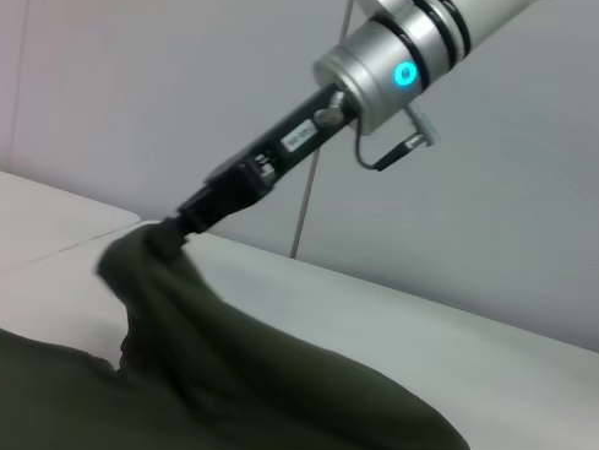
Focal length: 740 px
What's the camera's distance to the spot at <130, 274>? Approx. 19.1 inches
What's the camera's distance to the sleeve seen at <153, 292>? Approx. 19.0 inches
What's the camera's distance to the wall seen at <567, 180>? Approx. 31.0 inches
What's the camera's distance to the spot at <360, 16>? Approx. 31.7 inches
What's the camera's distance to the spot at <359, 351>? Approx. 25.9 inches
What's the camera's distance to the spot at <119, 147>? Approx. 35.9 inches
